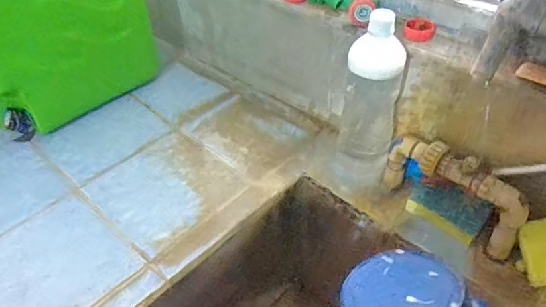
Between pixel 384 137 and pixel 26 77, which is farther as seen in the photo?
pixel 26 77

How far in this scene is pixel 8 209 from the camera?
74.5cm

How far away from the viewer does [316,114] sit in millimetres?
834

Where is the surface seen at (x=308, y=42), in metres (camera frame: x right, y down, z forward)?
(0.060, -0.187, 0.756)

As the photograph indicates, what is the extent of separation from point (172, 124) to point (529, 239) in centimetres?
60.7

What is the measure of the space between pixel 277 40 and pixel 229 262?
15.49 inches

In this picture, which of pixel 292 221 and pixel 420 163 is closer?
pixel 420 163

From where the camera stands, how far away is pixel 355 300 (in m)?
0.443

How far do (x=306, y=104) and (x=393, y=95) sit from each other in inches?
9.96

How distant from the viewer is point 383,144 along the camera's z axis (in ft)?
2.156

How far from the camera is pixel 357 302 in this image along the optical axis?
0.440 m

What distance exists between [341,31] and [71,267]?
52.1cm

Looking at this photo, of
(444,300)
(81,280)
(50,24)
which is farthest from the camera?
(50,24)

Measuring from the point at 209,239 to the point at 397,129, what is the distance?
32.9cm

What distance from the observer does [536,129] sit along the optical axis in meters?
0.542

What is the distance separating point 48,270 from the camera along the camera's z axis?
24.85 inches

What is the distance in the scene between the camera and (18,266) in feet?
2.095

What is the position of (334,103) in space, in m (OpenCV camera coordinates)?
(0.110, -0.089, 0.795)

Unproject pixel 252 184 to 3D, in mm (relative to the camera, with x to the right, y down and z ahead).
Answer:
(-33, 51, 735)

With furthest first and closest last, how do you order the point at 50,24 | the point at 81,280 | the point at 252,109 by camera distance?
the point at 252,109
the point at 50,24
the point at 81,280

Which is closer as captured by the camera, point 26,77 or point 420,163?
point 420,163

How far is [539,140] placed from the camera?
0.546m

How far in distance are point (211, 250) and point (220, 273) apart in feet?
0.202
